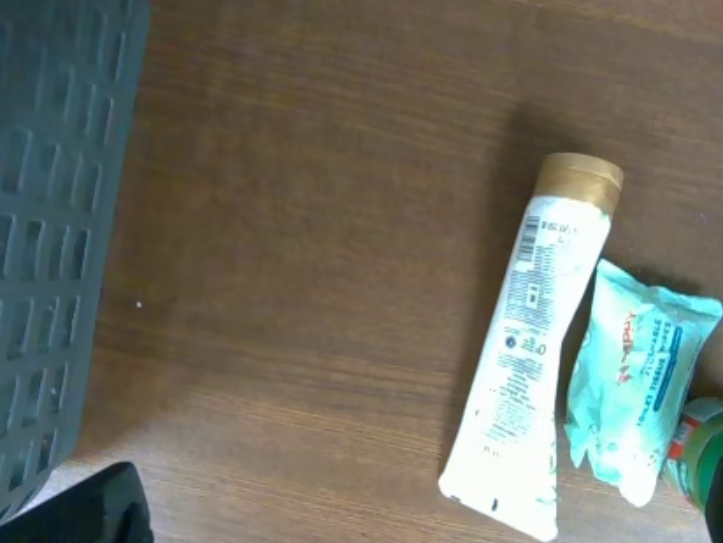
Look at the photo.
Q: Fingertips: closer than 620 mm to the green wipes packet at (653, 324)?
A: Yes.
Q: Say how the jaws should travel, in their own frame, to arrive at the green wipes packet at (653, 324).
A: 125 mm to the right; 86 mm down; 209 mm forward.
